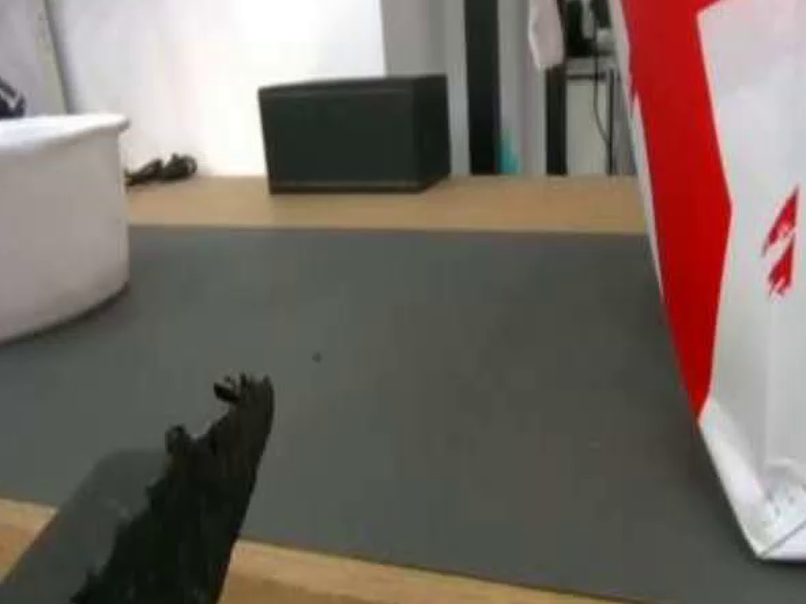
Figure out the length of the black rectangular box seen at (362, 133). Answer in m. Somewhere around 0.226 metres.
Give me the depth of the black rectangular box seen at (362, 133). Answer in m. Its depth is about 0.778 metres.
